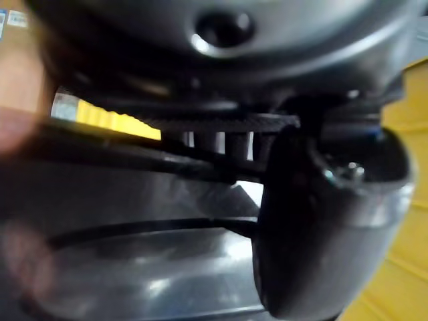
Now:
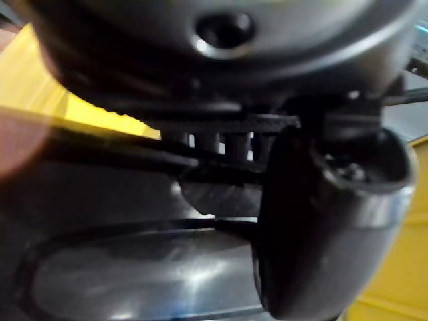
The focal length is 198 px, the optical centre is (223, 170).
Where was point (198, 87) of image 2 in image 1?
on the gripper
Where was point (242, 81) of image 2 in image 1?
on the gripper
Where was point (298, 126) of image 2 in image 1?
on the gripper
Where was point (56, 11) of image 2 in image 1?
on the gripper
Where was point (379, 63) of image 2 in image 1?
on the gripper
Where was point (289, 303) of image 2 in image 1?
on the gripper
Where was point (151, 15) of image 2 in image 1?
on the gripper
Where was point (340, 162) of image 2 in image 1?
on the gripper
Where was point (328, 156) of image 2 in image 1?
on the gripper
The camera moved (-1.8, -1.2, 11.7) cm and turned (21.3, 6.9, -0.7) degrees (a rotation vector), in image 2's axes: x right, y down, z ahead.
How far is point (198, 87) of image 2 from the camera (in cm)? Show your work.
Same point in image 1: it moves with the camera, so can't triangulate
Depth ≈ 4.9 cm
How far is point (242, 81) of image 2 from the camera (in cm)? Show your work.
Same point in image 1: it moves with the camera, so can't triangulate
Depth ≈ 4.7 cm
